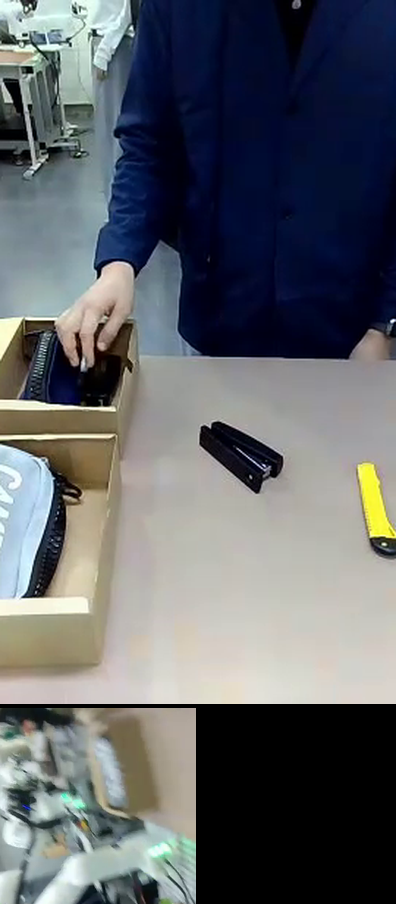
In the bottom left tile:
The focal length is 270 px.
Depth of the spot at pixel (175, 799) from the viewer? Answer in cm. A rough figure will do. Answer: 56 centimetres
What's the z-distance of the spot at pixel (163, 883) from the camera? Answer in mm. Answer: 1090 millimetres
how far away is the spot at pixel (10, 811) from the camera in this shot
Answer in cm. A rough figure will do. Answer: 105 centimetres
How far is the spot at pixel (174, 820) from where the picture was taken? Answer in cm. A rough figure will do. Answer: 58 centimetres
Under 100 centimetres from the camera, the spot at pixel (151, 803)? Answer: Yes
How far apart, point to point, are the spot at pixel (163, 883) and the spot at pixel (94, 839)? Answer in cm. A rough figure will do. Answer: 150 centimetres
